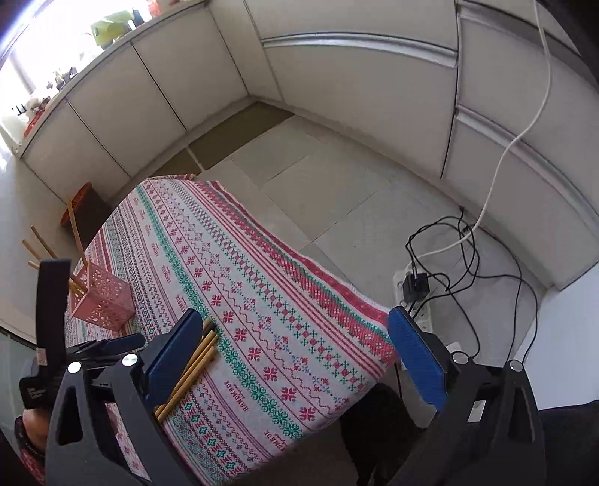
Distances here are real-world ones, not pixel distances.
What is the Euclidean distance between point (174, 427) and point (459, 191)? Measured in 3D, the distance from point (174, 427) to point (459, 191) is 70.5 cm.
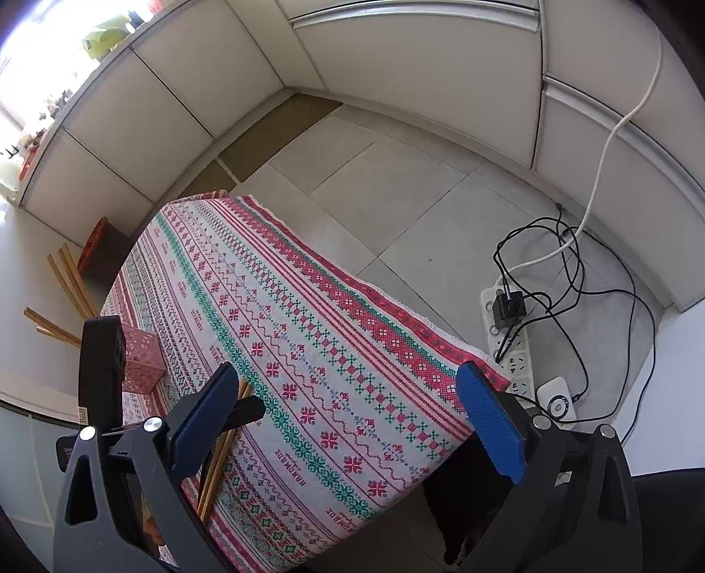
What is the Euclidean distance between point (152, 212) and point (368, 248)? Measured in 3D, the distance from point (152, 212) to point (368, 248) is 108.7 cm.
